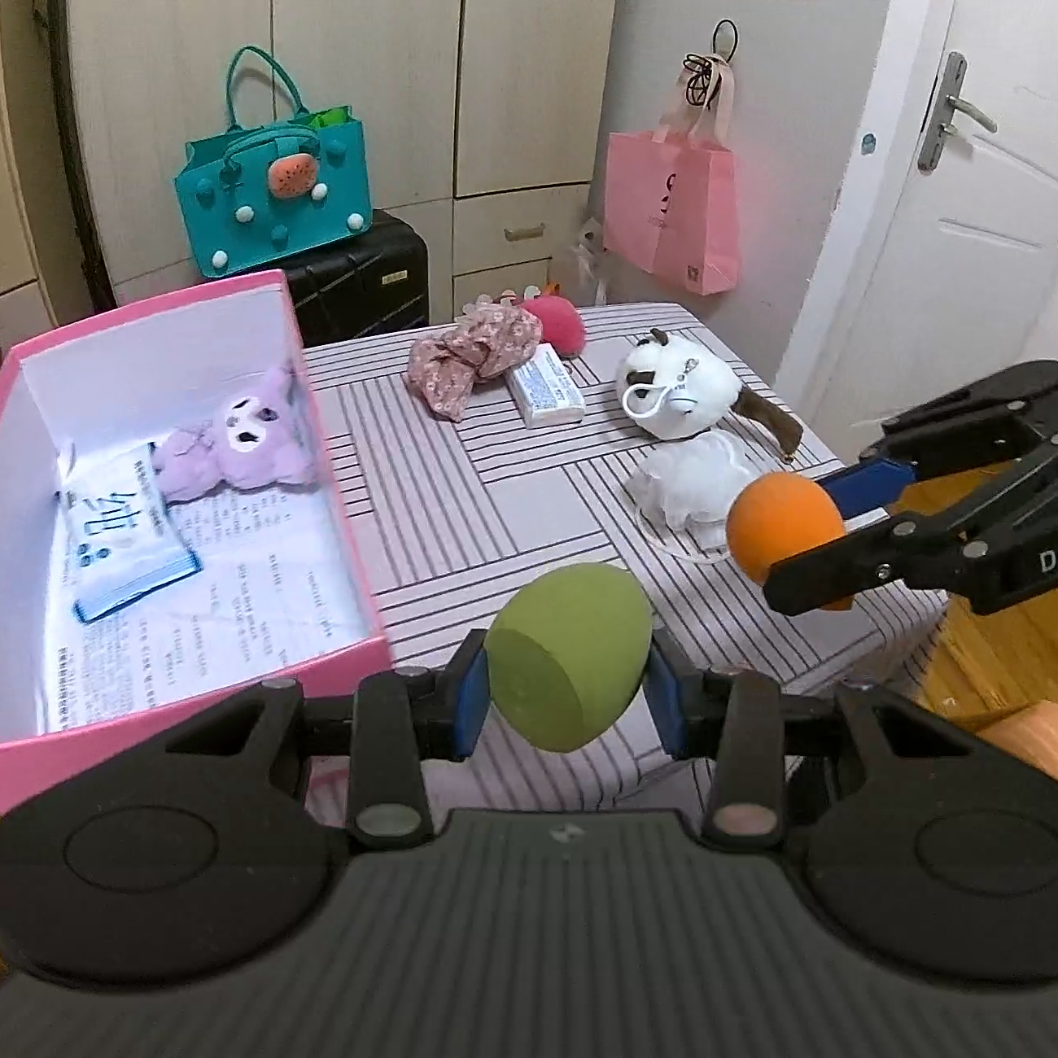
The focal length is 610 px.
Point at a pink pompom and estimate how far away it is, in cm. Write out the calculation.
Pixel: (561, 321)
Edge pixels: (541, 295), (577, 355)
Span in pixels = √((577 - 541)² + (355 - 295)²) = 70 px
Actual span ≈ 5.8 cm
Distance from the camera = focal length · actual span / span in pixels = 610 · 5.8 / 70 = 50.5 cm
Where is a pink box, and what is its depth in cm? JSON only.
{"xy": [217, 570], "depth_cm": 30.7}
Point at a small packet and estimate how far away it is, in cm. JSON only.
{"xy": [548, 391], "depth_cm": 42.3}
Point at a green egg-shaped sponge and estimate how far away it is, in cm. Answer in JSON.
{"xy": [569, 655], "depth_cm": 12.4}
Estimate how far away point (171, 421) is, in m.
0.365
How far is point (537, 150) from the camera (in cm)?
114.4
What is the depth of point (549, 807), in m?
0.249
